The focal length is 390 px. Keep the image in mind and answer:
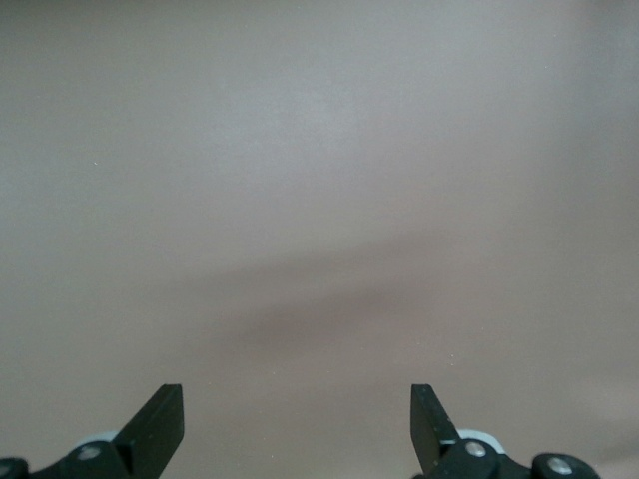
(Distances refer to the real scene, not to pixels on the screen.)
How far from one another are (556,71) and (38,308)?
84.4 centimetres

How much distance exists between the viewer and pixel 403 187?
57.6 centimetres

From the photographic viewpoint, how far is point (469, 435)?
655 millimetres

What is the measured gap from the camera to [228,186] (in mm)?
561

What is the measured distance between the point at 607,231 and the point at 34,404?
3.109ft

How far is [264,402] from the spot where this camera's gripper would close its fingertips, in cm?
51.3

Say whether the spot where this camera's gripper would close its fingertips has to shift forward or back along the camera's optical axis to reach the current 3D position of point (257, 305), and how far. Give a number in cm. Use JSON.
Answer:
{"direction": "forward", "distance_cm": 43.4}

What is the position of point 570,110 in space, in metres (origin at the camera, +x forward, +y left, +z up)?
(0.567, -0.367, 0.198)

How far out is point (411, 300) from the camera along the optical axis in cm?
61.0

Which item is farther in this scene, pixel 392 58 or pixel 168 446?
pixel 392 58

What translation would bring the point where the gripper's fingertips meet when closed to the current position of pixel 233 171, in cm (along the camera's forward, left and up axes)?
(39.3, 11.9, 16.7)

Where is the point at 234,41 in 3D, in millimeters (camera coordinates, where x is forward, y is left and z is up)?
(525, 121, 277)

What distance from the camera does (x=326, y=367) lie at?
2.046ft

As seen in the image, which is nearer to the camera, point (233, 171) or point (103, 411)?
point (233, 171)

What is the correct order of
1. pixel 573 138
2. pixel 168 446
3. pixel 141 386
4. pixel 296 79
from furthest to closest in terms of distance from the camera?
1. pixel 141 386
2. pixel 573 138
3. pixel 296 79
4. pixel 168 446

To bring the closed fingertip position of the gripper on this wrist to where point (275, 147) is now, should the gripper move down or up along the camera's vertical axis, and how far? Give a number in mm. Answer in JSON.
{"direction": "up", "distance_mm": 201}

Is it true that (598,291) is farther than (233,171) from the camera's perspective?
Yes

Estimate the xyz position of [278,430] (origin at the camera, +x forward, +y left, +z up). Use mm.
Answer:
(640, 74, -311)

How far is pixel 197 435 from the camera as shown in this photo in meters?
0.634

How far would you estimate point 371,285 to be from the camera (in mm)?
602

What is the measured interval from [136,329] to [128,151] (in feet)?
0.883

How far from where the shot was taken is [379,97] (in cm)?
54.9

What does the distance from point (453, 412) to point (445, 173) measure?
40.1cm

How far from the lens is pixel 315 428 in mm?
644

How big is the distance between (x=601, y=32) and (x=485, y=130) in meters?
0.208

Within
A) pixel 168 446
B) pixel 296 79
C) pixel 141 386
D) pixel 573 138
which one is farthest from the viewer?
pixel 141 386

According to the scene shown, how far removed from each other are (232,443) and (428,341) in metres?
0.367
